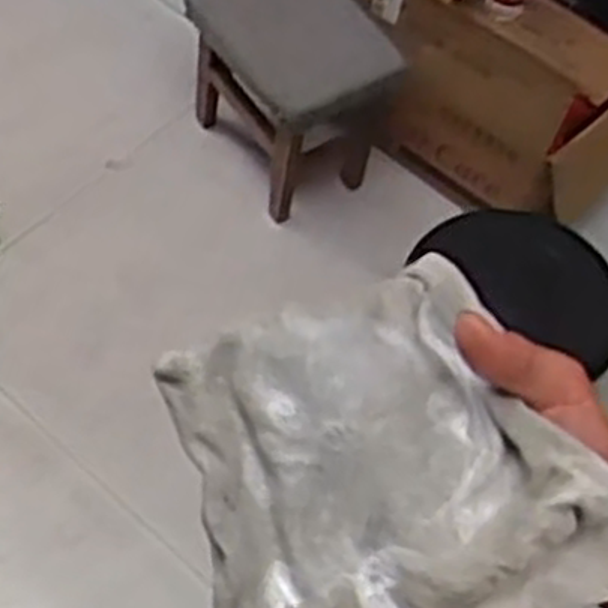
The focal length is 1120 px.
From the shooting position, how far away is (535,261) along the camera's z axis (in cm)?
173.0

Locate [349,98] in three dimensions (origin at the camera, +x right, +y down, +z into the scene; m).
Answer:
(0.062, -0.298, 1.714)

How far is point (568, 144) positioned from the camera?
6.031ft

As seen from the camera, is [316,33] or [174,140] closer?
[316,33]

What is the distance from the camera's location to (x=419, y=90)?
176.8cm

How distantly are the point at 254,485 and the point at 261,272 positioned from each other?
145.8 cm

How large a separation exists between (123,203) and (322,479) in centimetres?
145.2

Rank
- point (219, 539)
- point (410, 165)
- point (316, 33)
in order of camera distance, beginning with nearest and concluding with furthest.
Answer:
point (219, 539), point (316, 33), point (410, 165)

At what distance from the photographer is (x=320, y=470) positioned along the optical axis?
0.447 meters

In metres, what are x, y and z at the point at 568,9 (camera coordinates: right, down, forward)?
(0.410, -0.459, 1.911)

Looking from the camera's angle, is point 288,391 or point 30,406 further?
point 30,406

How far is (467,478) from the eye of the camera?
18.67 inches

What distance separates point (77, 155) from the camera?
200.6 centimetres

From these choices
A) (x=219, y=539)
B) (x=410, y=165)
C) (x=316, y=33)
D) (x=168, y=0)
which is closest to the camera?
(x=219, y=539)

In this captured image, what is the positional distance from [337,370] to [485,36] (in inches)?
56.24

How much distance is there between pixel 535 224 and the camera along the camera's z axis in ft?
5.622

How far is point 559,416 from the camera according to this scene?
1.582ft

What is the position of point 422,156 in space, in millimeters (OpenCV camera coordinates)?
(186, -233, 1889)

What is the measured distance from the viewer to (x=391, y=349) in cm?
47.0

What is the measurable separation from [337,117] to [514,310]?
1.299 feet

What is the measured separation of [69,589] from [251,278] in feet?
2.040

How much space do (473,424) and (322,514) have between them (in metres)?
0.080

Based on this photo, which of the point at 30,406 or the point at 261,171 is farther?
the point at 261,171
